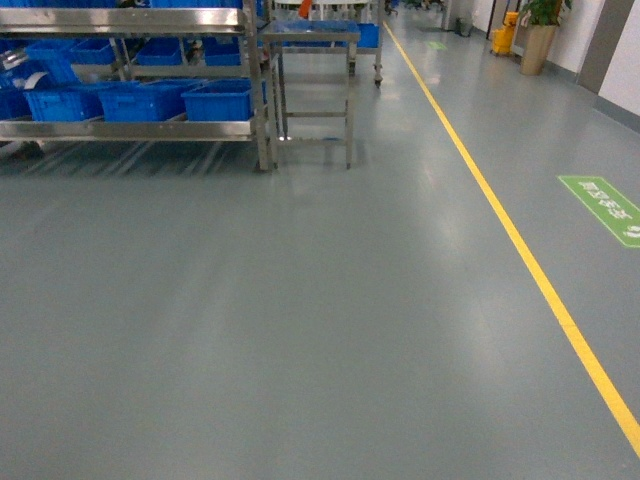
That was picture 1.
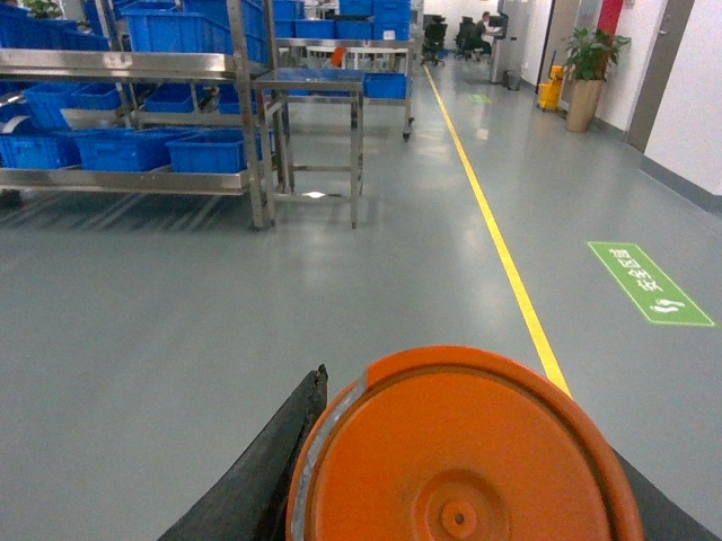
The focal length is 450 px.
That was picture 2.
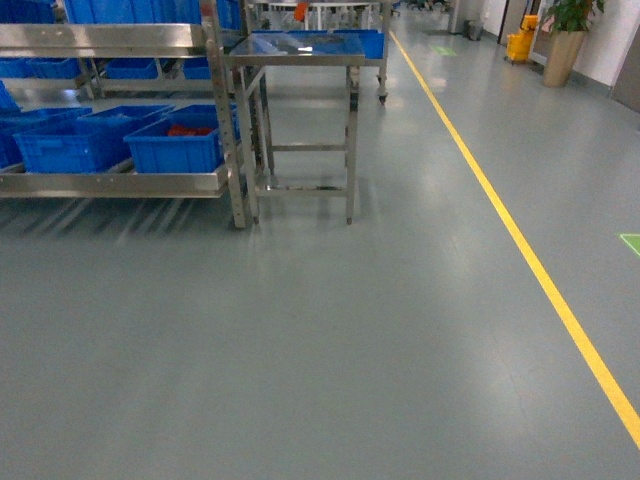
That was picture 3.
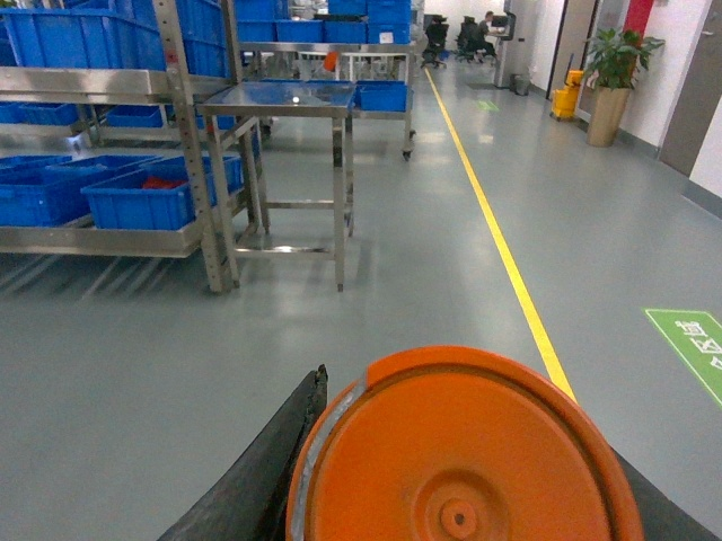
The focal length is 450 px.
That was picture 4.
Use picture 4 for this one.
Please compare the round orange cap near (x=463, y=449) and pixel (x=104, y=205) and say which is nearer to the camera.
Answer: the round orange cap near (x=463, y=449)
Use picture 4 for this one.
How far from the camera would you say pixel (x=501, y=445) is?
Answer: 6 cm
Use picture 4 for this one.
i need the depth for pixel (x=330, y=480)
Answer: 6 cm
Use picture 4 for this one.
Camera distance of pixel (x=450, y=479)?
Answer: 6 cm
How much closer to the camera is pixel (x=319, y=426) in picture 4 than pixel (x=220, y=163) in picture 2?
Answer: 220 cm
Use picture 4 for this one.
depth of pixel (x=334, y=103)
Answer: 166 cm
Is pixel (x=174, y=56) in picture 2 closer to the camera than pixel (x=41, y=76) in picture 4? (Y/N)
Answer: N
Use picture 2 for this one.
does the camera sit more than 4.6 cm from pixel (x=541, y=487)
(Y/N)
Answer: Y
